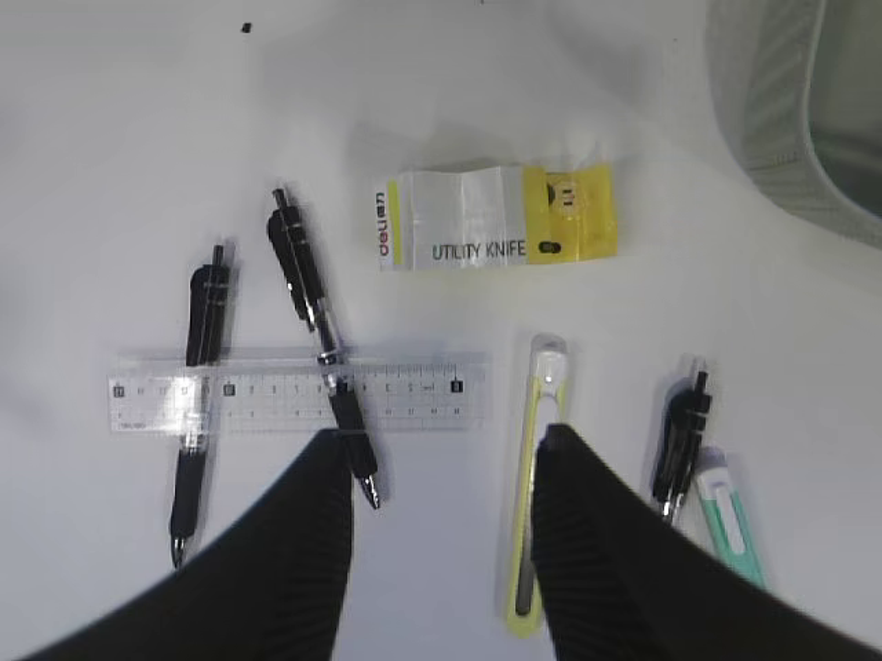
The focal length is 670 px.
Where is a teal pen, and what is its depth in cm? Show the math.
Position in the image: (721, 503)
Edges: (709, 525), (744, 514)
Span in the image = sqrt((744 - 709)^2 + (525 - 514)^2) = 37 px
Actual span: about 1.5 cm
Distance = focal length * actual span / span in the image = 670 * 1.5 / 37 = 27.2 cm
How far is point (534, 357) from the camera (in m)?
0.29
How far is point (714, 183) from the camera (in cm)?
28.7
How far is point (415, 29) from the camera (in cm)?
29.3
